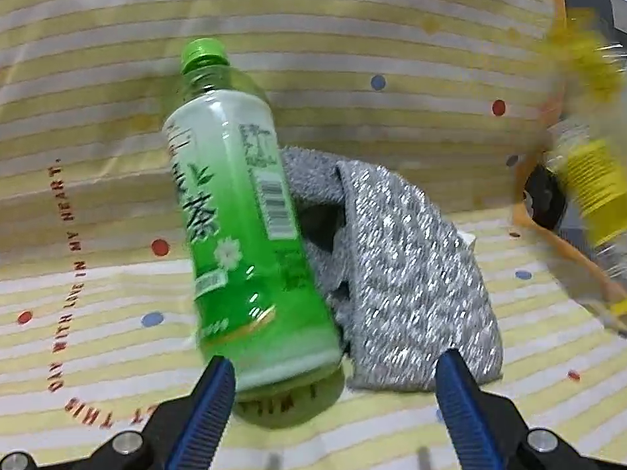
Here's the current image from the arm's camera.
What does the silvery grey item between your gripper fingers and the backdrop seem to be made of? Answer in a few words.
Textured, shiny woven fabric

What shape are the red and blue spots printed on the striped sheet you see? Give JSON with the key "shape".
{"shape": "round"}

Let me know whether the green tea bottle at [241, 228] exceeds 30 mm in width.
yep

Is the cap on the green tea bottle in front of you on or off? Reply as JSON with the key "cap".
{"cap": "on"}

